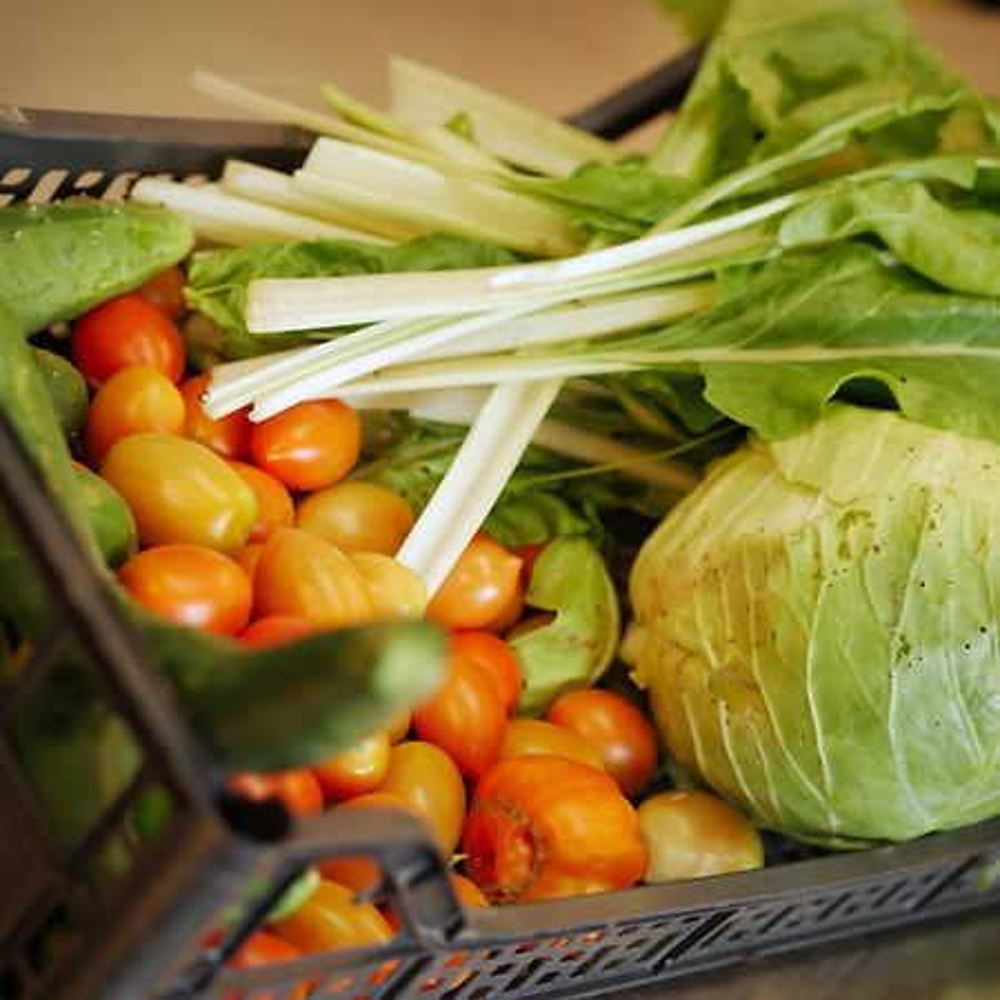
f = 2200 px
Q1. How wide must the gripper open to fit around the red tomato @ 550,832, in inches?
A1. 2.4 in.

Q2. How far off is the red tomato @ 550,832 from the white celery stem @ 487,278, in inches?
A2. 8.9 in.

